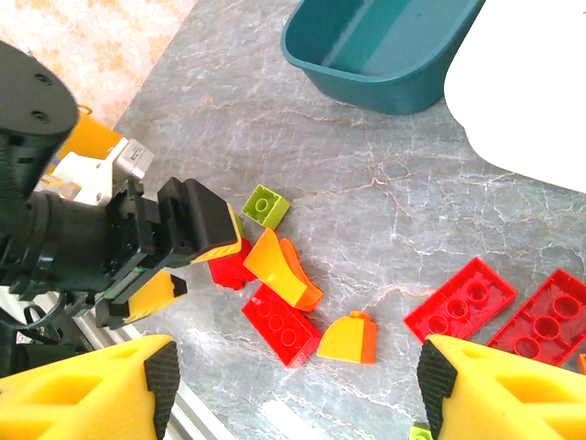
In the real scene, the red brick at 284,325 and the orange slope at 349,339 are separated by 6 centimeters, point to point.
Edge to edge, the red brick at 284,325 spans 3 centimeters.
